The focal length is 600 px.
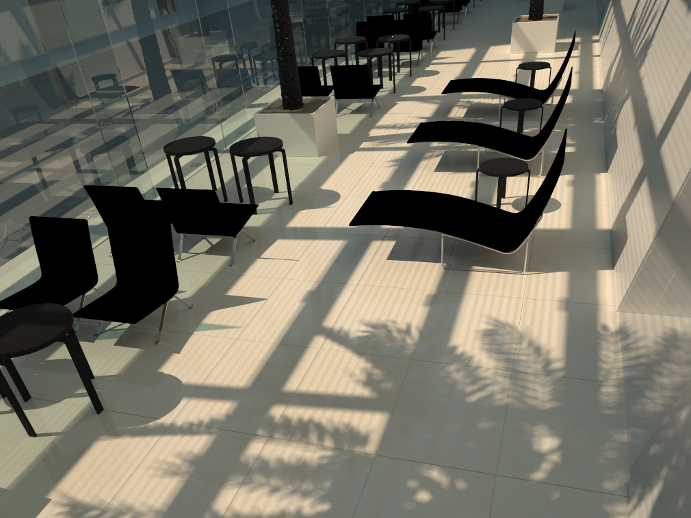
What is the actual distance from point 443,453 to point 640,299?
2450 mm

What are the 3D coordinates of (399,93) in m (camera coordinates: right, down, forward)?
(1.09, -3.29, 12.93)

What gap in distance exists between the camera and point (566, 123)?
1020cm

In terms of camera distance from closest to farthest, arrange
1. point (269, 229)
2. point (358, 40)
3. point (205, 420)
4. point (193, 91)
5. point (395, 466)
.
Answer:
point (395, 466) < point (205, 420) < point (269, 229) < point (193, 91) < point (358, 40)

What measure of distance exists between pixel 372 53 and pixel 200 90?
4.20 meters

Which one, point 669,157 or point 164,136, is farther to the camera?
point 164,136

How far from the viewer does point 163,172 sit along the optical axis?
8859 millimetres

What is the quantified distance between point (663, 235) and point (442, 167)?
4319 mm

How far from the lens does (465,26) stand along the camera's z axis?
63.3ft

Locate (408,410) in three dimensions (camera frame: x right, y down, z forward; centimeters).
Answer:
(47, 113, 438)

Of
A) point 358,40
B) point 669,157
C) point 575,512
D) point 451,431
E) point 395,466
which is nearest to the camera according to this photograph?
point 575,512

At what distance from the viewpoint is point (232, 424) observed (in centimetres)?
440

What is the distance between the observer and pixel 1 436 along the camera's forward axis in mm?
4499

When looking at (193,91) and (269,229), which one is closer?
(269,229)

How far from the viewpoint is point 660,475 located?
3.15 m

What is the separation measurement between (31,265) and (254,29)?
6.48m

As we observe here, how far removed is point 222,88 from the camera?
10053mm

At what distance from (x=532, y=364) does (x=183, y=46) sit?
7074 mm

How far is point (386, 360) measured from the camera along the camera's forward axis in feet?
16.3

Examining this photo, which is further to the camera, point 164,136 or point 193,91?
point 193,91

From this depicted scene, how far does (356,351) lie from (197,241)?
3.15 metres

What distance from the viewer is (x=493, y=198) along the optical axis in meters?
7.79

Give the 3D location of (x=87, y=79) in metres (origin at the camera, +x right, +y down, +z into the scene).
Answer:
(-2.96, -2.02, 7.35)
